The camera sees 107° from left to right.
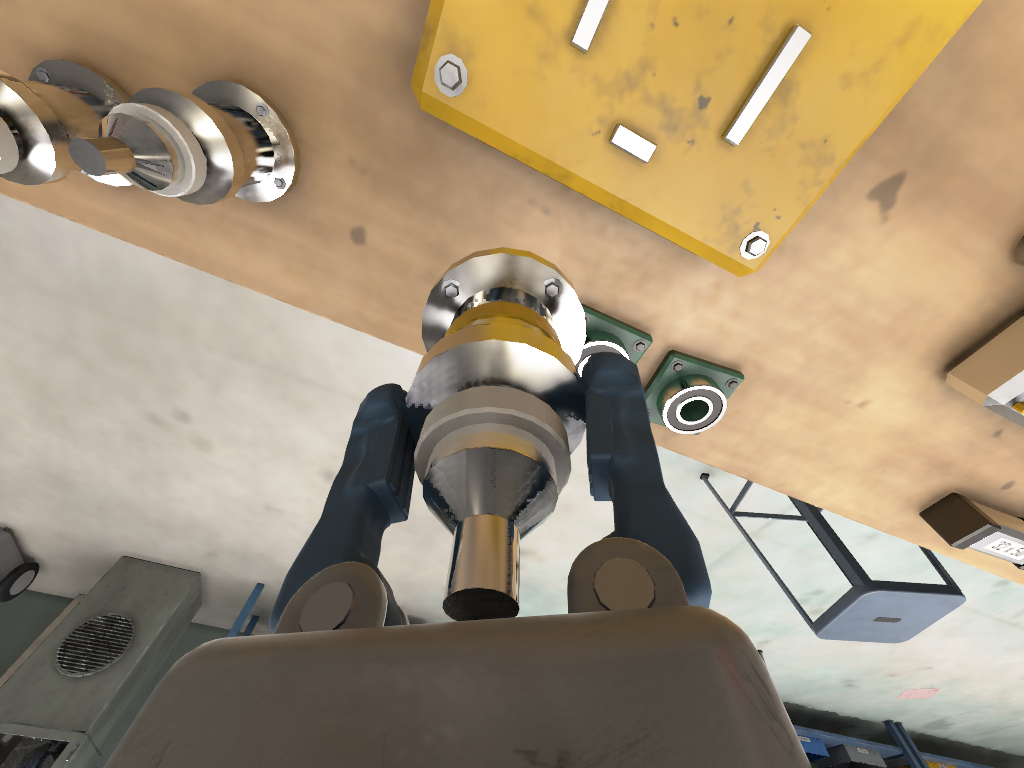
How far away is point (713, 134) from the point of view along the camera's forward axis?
20.6 cm

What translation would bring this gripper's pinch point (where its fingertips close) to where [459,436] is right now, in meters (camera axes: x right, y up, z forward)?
(-0.008, -0.007, -0.037)

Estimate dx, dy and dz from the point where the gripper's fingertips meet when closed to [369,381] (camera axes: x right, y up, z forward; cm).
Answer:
(-52.2, 1.4, 128.6)

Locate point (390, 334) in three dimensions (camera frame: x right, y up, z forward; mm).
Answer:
(-107, 43, 334)

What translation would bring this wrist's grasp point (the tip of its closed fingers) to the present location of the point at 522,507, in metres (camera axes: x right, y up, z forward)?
(0.006, -0.021, -0.042)

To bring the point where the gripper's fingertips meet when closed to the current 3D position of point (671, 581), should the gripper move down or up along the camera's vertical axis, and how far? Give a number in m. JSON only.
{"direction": "down", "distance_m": 0.026}

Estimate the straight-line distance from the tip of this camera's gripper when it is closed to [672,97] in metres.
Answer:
0.192

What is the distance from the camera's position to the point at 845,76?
0.192m

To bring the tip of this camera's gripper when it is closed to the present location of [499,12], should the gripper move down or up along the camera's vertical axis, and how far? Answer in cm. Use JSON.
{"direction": "up", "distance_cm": 18.1}

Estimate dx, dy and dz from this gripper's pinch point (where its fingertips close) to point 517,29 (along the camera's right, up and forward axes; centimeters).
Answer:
(0.7, 17.6, 6.1)

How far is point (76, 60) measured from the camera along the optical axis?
23.3 centimetres

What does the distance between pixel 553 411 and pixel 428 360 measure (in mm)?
36

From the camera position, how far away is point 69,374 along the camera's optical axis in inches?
55.85

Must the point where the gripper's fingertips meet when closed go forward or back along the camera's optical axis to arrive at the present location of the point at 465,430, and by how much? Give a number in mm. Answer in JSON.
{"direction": "back", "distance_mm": 36}

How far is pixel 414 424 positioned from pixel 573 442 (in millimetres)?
48

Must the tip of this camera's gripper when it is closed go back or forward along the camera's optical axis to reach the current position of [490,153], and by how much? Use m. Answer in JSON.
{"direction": "forward", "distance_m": 0.133}

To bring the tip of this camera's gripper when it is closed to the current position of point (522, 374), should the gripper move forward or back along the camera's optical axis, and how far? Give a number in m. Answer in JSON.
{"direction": "back", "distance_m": 0.022}

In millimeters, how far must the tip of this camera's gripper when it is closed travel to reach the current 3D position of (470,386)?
23

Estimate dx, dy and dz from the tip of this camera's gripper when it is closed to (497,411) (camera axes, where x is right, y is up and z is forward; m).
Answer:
(0.001, -0.001, -0.037)

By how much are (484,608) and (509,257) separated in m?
0.112
